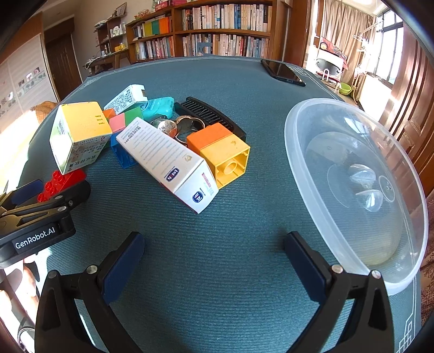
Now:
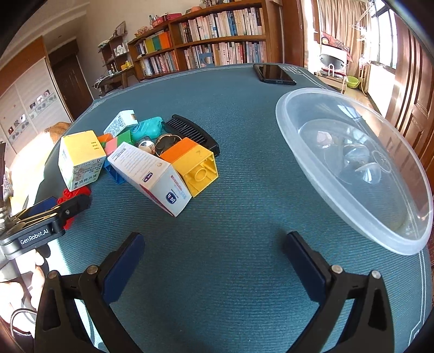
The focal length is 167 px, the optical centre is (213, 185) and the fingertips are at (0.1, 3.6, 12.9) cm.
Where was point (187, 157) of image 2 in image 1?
[219, 146]
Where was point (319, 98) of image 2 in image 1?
[337, 111]
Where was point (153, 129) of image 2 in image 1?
[166, 109]
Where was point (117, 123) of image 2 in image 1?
[124, 98]
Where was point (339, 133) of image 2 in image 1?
[351, 150]
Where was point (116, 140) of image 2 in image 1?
[123, 117]
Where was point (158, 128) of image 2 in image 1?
[171, 108]
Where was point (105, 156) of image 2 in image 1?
[111, 133]
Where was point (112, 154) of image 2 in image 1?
[122, 133]
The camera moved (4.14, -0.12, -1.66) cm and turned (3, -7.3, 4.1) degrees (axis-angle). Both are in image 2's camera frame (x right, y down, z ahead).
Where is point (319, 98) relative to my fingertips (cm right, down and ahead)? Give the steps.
Same point in image 1: (337, 111)
Lens distortion: too large to triangulate
Depth by eye ≈ 16.1 cm
Right of the camera ≈ 13.6 cm
Down from the camera ≈ -11.1 cm
Offset = (right, down, depth) - fingertips = (13.6, -11.1, 16.1) - (0.1, 3.6, 12.9) = (13.5, -14.7, 3.2) cm
Between the fingers? no
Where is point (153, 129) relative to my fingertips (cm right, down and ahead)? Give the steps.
Same point in image 1: (166, 109)
Lens distortion: large, but it has little effect on this depth
With the camera's turn undone = (166, 109) rotated by (-3, 7.3, -4.1) degrees = (184, 124)
Shift in x = 184 - 153 = 31 px
Pixels from centre = 184 - 213 = -29 px
Depth = (focal length × move right - pixels from centre × move ahead) / shift = (167 × 4.14 - (-29) × (-1.66)) / 31 = (691.38 - 48.14) / 31 = 643.24 / 31 = 20.7 cm
Right of the camera ≈ -8.1 cm
Down from the camera ≈ -7.6 cm
Offset = (right, down, depth) - fingertips = (-8.1, -7.6, 20.7) - (0.1, 3.6, 12.9) = (-8.2, -11.2, 7.8) cm
Between the fingers? no
